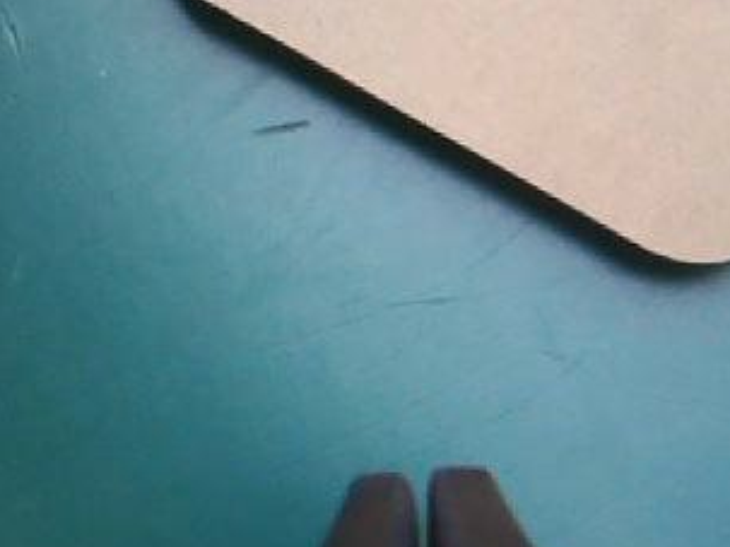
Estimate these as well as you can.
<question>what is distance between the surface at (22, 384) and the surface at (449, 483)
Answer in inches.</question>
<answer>The distance is about 4.5 inches.</answer>
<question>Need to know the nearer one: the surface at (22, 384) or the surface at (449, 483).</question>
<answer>I'd say the surface at (449, 483).</answer>
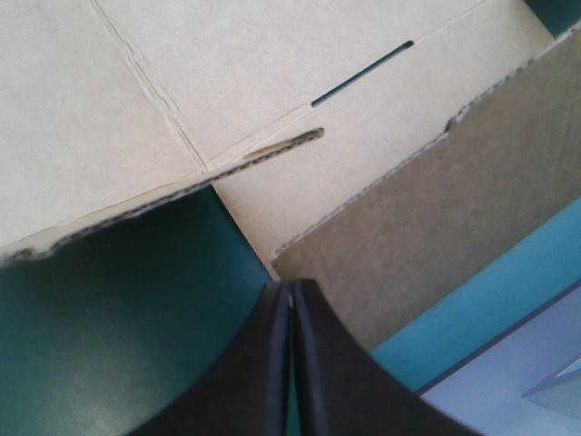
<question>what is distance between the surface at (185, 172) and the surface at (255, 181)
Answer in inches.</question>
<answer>The distance is about 1.3 inches.</answer>
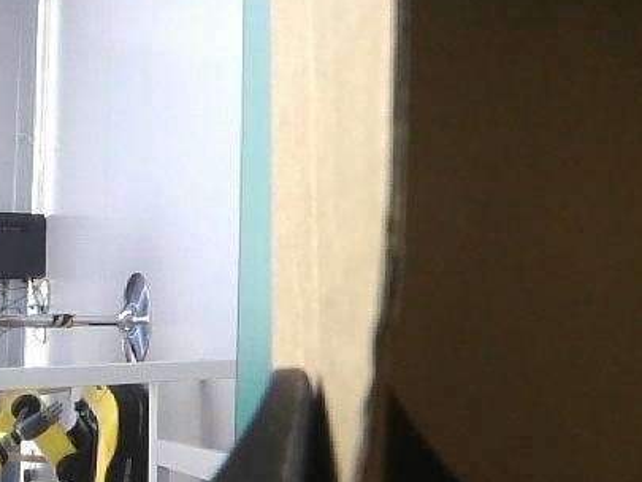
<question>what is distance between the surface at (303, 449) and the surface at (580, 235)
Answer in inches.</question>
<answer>The distance is about 3.7 inches.</answer>
